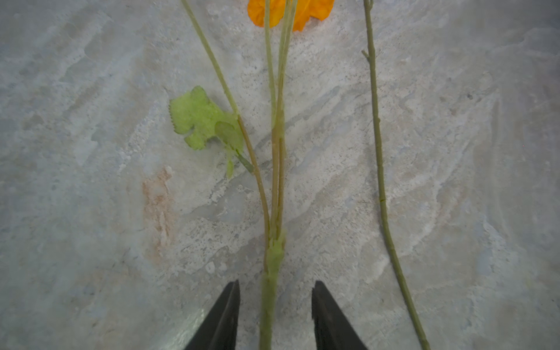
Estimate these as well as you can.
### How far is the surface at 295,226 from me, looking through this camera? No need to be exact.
about 13 centimetres

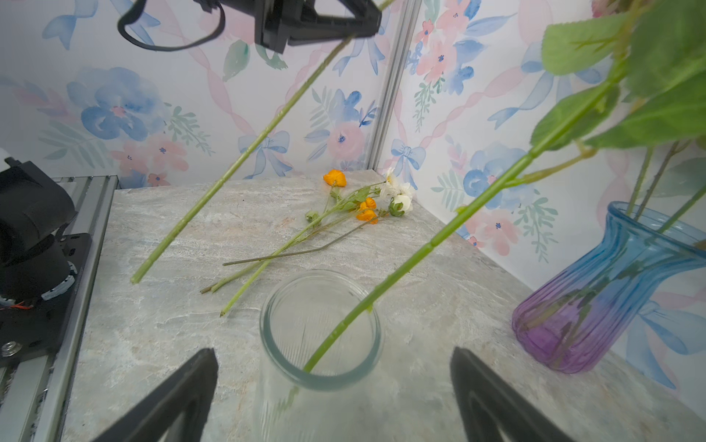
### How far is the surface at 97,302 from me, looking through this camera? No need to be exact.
about 33 centimetres

